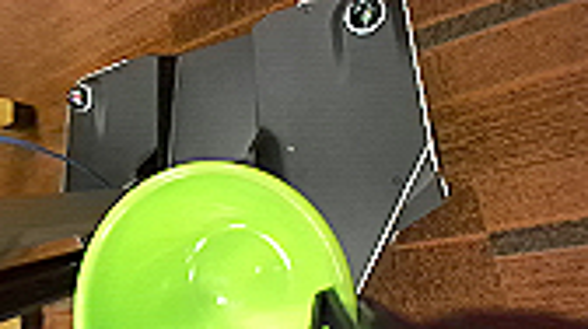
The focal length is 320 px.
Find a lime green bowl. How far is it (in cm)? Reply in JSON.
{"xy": [215, 257], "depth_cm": 16.9}
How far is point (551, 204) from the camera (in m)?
0.59
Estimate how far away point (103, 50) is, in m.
0.99
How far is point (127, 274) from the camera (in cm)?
14.9
